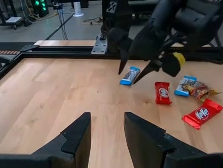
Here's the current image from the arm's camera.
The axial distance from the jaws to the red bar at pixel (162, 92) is 298 millimeters.
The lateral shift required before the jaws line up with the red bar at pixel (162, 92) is 167 millimeters right.
